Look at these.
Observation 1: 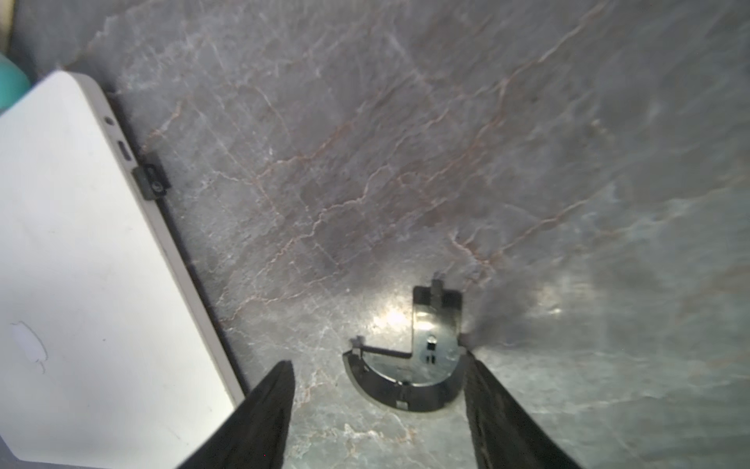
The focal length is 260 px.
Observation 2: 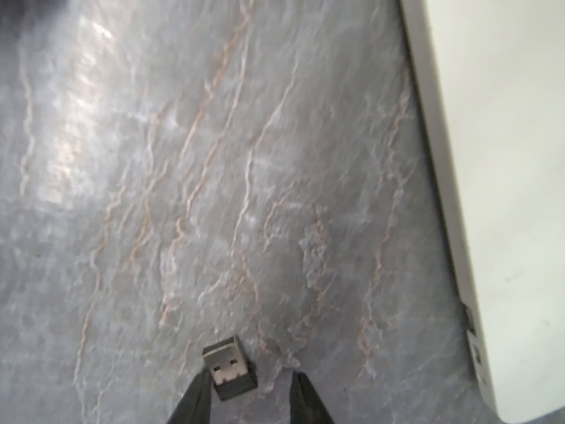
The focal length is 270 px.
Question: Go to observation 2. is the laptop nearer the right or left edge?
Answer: Right

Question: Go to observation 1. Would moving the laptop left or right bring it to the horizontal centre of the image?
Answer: Right

